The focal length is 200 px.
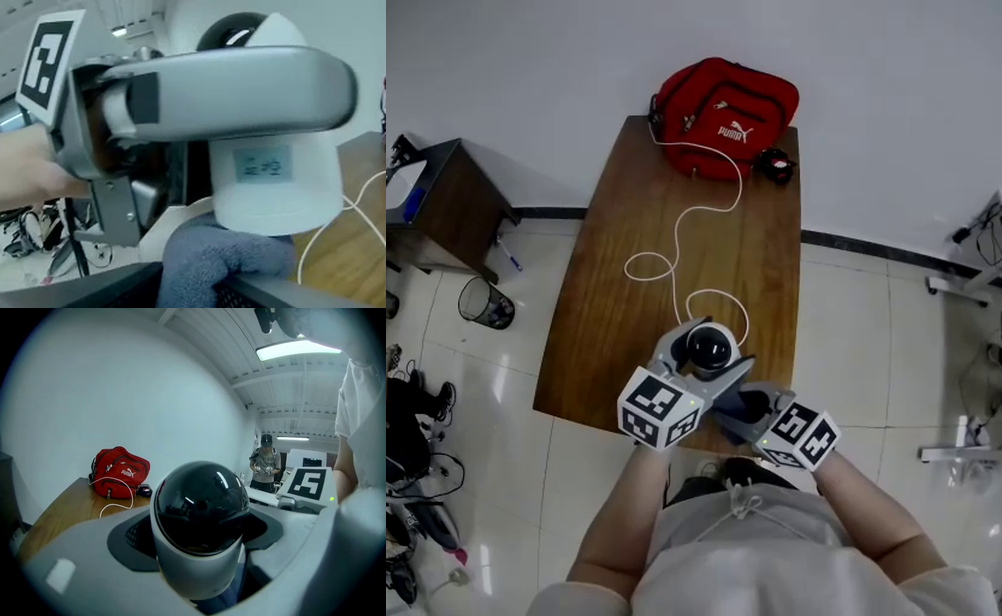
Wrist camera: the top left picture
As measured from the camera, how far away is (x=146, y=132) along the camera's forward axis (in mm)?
92

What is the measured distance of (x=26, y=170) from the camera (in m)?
0.129

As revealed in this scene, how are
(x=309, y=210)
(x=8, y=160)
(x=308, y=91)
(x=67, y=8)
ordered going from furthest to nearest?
(x=67, y=8), (x=8, y=160), (x=309, y=210), (x=308, y=91)

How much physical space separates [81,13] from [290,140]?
5.63 inches

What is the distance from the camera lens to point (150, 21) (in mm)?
3336

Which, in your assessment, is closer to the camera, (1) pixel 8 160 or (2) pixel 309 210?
(2) pixel 309 210

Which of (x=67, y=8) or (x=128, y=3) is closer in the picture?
(x=67, y=8)

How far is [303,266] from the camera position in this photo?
25.7 centimetres

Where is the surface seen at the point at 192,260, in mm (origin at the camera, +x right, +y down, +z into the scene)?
(0, 36, 61)

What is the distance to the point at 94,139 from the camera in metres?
0.109

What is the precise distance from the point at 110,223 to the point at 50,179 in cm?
6.0

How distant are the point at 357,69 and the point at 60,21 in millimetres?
1014

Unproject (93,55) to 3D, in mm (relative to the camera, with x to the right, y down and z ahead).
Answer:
(-63, -64, 112)

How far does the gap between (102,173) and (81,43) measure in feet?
0.269

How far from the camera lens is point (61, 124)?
10.6cm

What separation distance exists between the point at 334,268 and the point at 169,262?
30.4 centimetres

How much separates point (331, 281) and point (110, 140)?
32.3 cm

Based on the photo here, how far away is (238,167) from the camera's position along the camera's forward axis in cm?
10.5

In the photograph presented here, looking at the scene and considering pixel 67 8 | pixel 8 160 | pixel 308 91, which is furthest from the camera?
pixel 67 8

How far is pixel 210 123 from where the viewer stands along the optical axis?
0.262 ft

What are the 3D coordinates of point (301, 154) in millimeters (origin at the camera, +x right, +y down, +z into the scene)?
(57, 0, 97)

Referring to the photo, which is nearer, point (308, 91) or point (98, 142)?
point (308, 91)

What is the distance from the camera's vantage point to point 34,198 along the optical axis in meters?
0.133
